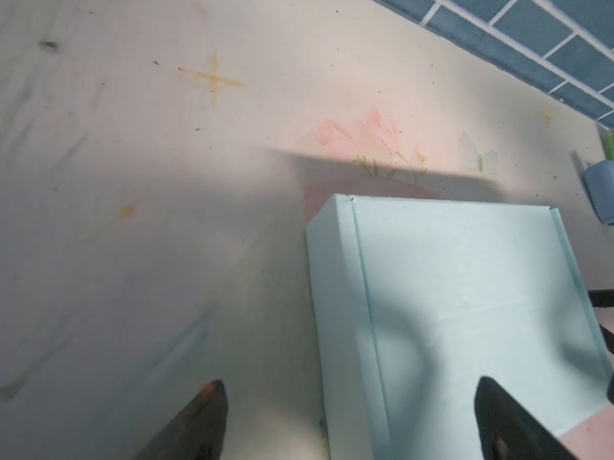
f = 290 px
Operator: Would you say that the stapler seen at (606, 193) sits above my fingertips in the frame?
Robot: yes
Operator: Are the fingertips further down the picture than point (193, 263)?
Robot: yes
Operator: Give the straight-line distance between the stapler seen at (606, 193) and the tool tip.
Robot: approx. 0.338m
